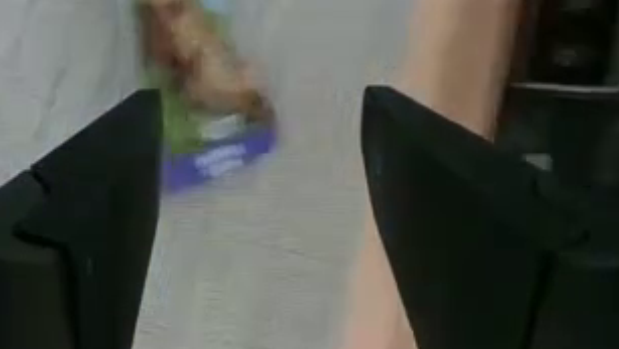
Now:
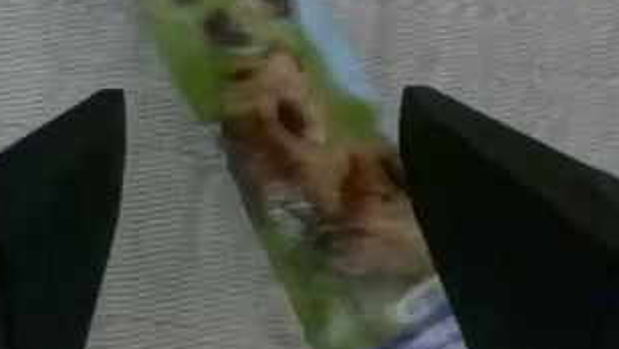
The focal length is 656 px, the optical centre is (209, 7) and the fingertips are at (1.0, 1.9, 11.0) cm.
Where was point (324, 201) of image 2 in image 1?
[183, 59]
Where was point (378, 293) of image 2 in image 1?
[200, 115]
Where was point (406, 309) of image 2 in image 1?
[214, 130]
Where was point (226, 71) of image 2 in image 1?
out of view
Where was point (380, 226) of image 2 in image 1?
[210, 79]
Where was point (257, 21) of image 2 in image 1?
out of view
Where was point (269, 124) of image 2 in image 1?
[161, 9]
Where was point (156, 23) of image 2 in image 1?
out of view
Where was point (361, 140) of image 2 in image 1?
[214, 29]
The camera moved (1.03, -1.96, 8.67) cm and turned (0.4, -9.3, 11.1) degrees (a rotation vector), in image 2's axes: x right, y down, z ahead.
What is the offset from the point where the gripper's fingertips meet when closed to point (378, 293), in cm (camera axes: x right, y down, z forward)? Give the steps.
Match in image 1: (200, 115)
Lens distortion: small
With the camera's turn undone = (200, 115) rotated by (-0.4, 9.3, -11.1) degrees = (328, 110)
Disparity in y = 110 - 293 = -183 px
Pixels from centre = 110 - 7 = 103 px
Depth = (focal length * move down - pixels from centre * move ahead) / disparity = (656 * (-1.96) - 103 * 8.67) / (-183) = (-1285.76 - 893.01) / (-183) = -2178.77 / (-183) = 11.9 cm
Right of the camera = (x - centre x) * depth / focal length = (378 - 209) * 11.9 / 656 = 3.1 cm
Down from the camera = (y - centre y) * depth / focal length = (293 - 7) * 11.9 / 656 = 5.2 cm
Offset = (right, down, depth) - fingertips = (3.1, 5.2, 11.9) - (1.0, 1.9, 11.0) = (2.1, 3.3, 0.9) cm
Would the fingertips close on that exact spot? no
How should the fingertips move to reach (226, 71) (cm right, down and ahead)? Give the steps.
Match in image 1: out of view, so can't triangulate
Depth by eye: about 11.1 cm
Right of the camera = (x - centre x) * depth / focal length = (226 - 209) * 11.1 / 656 = 0.3 cm
Down from the camera = (y - centre y) * depth / focal length = (71 - 7) * 11.1 / 656 = 1.1 cm
Offset = (right, down, depth) - fingertips = (0.3, 1.1, 11.1) - (1.0, 1.9, 11.0) = (-0.7, -0.8, 0.1) cm
Would the fingertips close on that exact spot? yes
